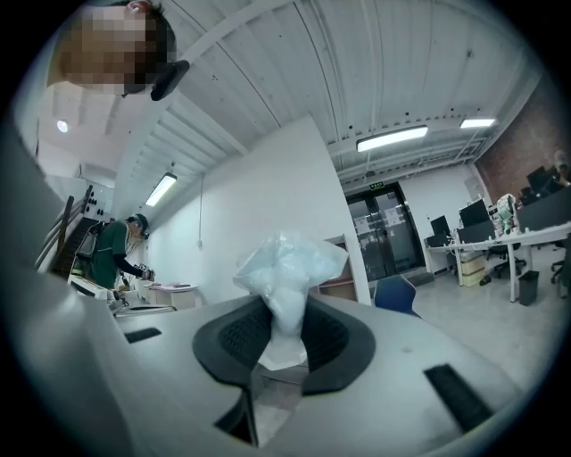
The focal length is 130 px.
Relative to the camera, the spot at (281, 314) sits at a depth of 3 inches.
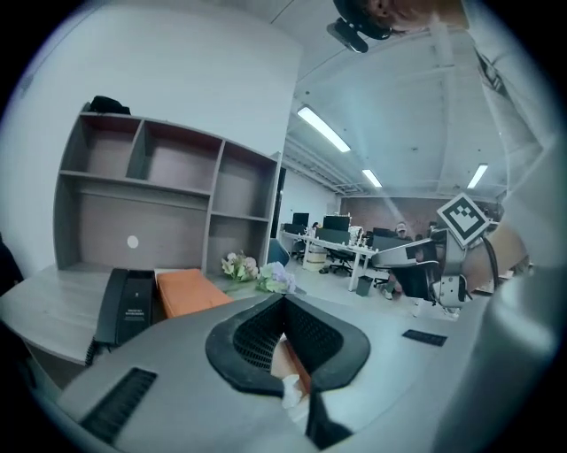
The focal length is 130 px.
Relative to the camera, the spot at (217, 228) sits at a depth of 22 inches.
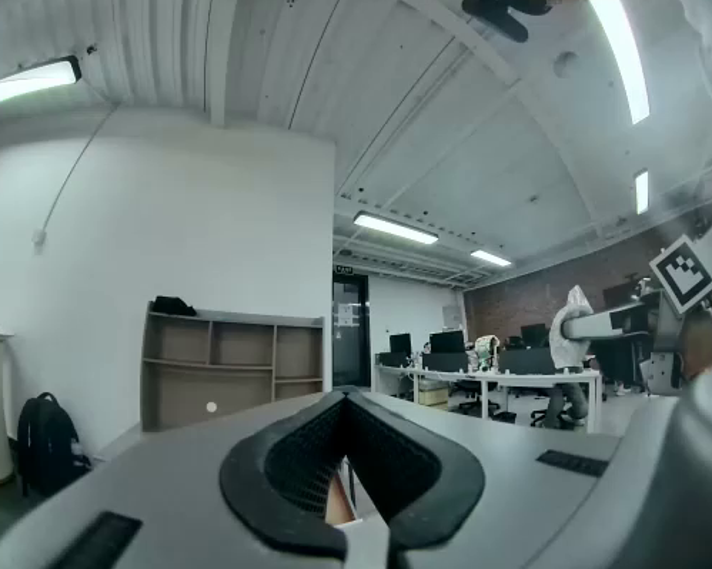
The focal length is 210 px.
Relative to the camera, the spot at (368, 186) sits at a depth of 90 inches.
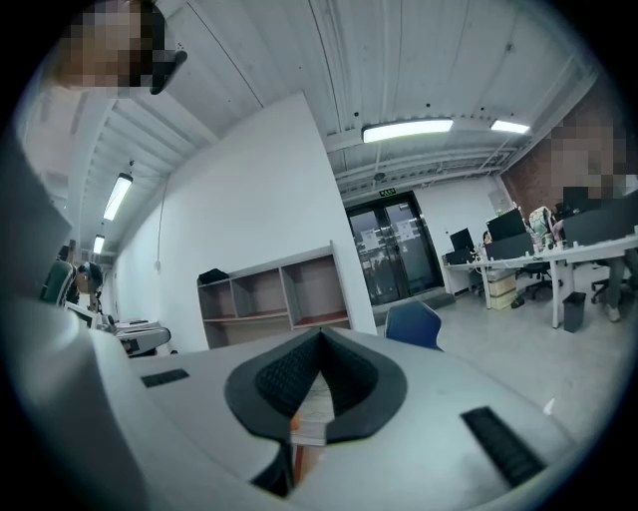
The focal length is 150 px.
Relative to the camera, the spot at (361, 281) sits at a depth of 27 inches.
